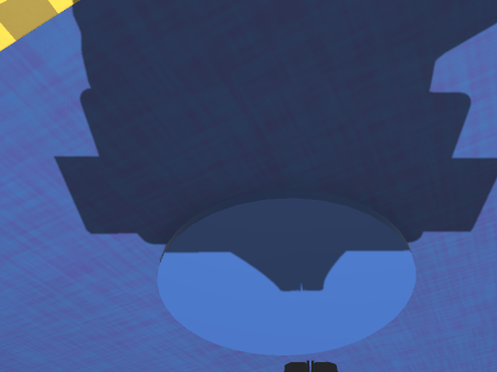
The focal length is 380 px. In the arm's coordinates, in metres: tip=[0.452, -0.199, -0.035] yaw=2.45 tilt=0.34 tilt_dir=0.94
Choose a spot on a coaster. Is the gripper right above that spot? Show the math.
Coaster: pixel (286, 273)
Spot straight below the gripper: (304, 279)
Offset right in the image ~ -0.007 m
Offset up in the image ~ 0.004 m
Image right, in the arm's axes = (cos(yaw), sin(yaw)) = (cos(2.45), sin(2.45)) = (-0.770, 0.638)
Image up, in the arm's axes = (-sin(yaw), cos(yaw)) = (-0.638, -0.770)
Move = offset right * image right + offset up * image up = -0.007 * (-0.770, 0.638) + 0.004 * (-0.638, -0.770) = (0.003, -0.008) m
Target = tip + move = (0.452, -0.199) + (0.003, -0.008) = (0.455, -0.207) m
Distance to move = sqrt(0.003**2 + (-0.008)**2) = 0.009 m
Lined up (within 0.02 m)? 0.009 < 0.02, so yes
